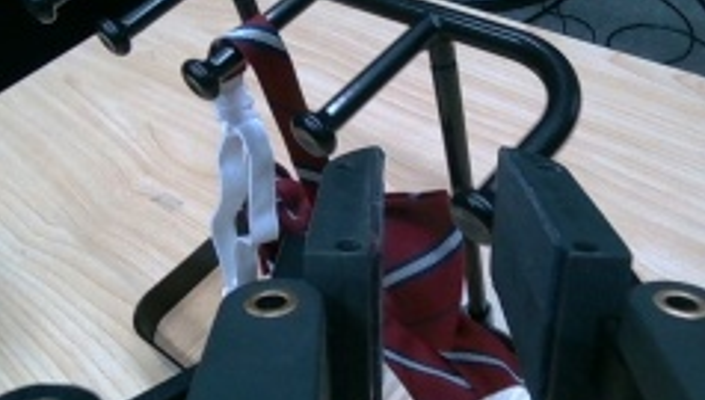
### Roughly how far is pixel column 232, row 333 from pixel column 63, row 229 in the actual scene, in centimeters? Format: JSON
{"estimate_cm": 39.5}

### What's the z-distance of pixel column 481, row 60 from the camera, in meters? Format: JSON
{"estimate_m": 0.459}

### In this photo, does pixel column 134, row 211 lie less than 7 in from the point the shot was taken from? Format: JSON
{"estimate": false}

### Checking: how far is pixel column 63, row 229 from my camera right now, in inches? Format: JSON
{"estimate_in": 16.6}

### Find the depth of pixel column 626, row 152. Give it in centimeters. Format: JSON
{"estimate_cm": 37.7}

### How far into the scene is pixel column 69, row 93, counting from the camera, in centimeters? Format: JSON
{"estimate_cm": 52.6}

